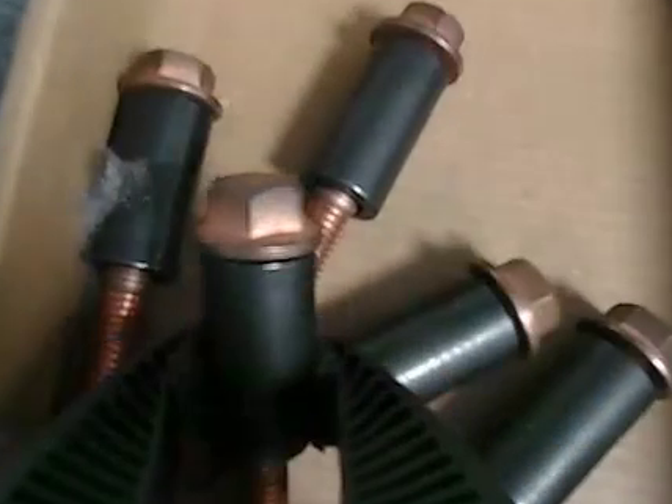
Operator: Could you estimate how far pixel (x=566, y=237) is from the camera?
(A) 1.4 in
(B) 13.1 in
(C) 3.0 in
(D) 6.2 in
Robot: D
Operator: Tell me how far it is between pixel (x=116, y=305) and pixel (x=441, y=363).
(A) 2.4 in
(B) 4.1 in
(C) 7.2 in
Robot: A
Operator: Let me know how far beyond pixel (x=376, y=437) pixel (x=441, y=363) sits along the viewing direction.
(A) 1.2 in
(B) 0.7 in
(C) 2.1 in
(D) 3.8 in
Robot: A
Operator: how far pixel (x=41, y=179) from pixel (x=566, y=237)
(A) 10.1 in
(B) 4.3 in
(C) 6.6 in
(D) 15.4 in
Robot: B
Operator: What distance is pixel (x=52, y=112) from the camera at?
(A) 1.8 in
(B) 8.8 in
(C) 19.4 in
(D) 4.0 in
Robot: D
